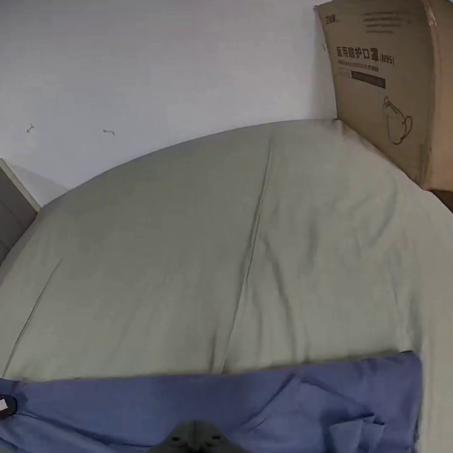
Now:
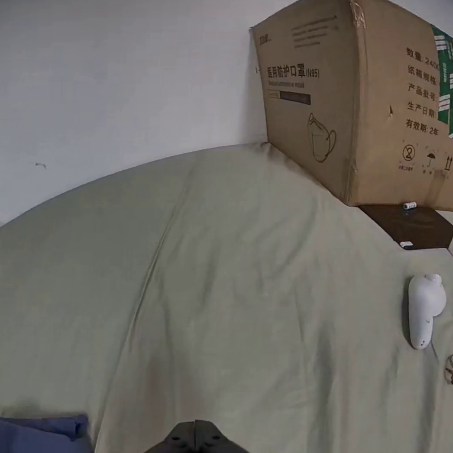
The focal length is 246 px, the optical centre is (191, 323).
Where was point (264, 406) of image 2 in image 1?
[370, 356]
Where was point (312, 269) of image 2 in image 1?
[400, 243]
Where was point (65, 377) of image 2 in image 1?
[174, 326]
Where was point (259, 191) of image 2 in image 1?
[342, 166]
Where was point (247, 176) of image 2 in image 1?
[327, 150]
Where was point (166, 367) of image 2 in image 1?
[282, 318]
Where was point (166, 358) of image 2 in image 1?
[281, 310]
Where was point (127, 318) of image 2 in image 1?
[236, 273]
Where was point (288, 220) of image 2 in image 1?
[373, 196]
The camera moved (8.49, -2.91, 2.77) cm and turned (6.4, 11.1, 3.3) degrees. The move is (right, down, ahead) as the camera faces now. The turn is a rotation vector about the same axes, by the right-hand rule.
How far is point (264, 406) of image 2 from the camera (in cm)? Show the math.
In image 1: (370, 356)
Lens distortion: too large to triangulate
Estimated depth ≈ 23.4 cm
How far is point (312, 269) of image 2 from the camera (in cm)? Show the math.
In image 1: (400, 243)
Lens distortion: too large to triangulate
Estimated depth ≈ 32.9 cm
